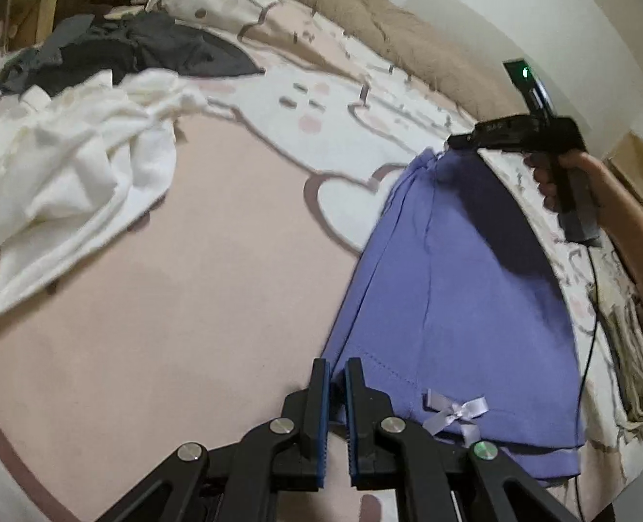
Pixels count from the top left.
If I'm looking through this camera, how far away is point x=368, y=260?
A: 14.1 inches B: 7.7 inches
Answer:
B
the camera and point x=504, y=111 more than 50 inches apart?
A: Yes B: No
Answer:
B
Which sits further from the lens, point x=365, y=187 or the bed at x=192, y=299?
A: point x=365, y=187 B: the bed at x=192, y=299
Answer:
A
